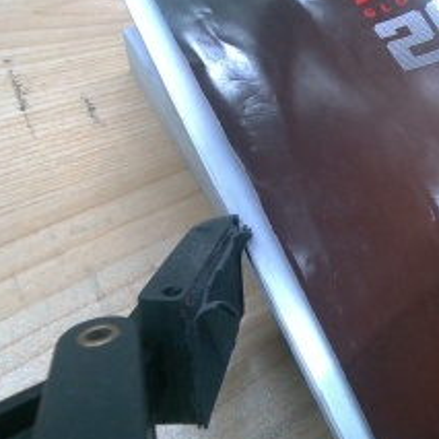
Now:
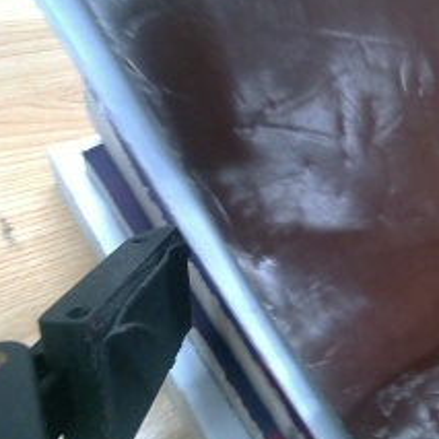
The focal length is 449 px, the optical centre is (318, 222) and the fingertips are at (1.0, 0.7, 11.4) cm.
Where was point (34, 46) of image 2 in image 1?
out of view
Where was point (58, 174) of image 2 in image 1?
[133, 55]
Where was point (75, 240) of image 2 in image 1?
[150, 119]
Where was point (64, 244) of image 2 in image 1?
[141, 122]
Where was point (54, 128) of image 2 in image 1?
[125, 19]
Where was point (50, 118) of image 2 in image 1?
[122, 10]
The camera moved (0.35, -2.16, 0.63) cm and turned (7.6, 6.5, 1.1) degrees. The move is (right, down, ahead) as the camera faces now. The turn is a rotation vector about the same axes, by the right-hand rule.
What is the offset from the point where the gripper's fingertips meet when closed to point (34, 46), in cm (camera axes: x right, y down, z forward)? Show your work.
In image 1: out of view, so can't triangulate
Depth by eye ≈ 21.8 cm
Right of the camera ≈ -14.0 cm
Down from the camera ≈ -8.7 cm
Offset = (right, down, depth) − fingertips = (-14.0, -8.7, 21.8) − (1.0, 0.7, 11.4) = (-15.0, -9.4, 10.4) cm
Between the fingers? no
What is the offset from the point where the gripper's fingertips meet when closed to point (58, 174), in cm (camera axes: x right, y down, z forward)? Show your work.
In image 1: (133, 55)
Lens distortion: small
Without the rotation = (133, 55) rotated by (-7.6, -6.5, -1.1) degrees = (76, 117)
Shift in y = 117 − 174 = -57 px
Pixels from centre = 117 − 222 = -105 px
Depth = (focal length × move down − pixels from centre × move ahead) / shift = (449 × (-2.16) − (-105) × 0.63) / (-57) = (-969.84 − (-66.15)) / (-57) = -903.69 / (-57) = 15.9 cm
Right of the camera = (x − centre x) × depth / focal length = (58 − 318) × 15.9 / 449 = -9.2 cm
Down from the camera = (y − centre y) × depth / focal length = (174 − 222) × 15.9 / 449 = -1.7 cm
Offset = (right, down, depth) − fingertips = (-9.2, -1.7, 15.9) − (1.0, 0.7, 11.4) = (-10.2, -2.4, 4.5) cm
Between the fingers? no
